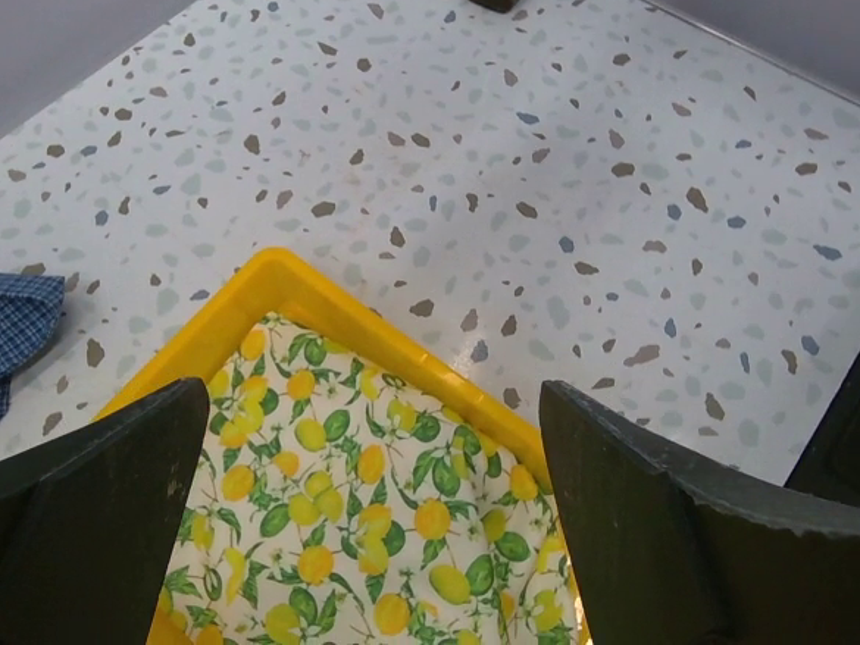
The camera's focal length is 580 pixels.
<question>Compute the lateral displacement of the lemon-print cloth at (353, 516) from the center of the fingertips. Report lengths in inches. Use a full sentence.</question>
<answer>Taken left-right from the claw, the lemon-print cloth at (353, 516) is located 0.9 inches left.</answer>
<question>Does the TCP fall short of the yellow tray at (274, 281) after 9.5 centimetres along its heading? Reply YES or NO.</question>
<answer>YES.</answer>
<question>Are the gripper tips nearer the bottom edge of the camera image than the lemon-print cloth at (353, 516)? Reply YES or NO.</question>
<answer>NO.</answer>
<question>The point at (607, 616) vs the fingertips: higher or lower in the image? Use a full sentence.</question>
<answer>In the image, the point at (607, 616) appears lower than the fingertips.</answer>
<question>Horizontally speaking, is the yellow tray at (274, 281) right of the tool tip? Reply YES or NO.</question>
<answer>NO.</answer>
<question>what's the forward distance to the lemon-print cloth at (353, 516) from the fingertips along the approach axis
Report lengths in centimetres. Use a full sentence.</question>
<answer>The along-axis distance from the fingertips to the lemon-print cloth at (353, 516) works out to 5.3 centimetres.</answer>
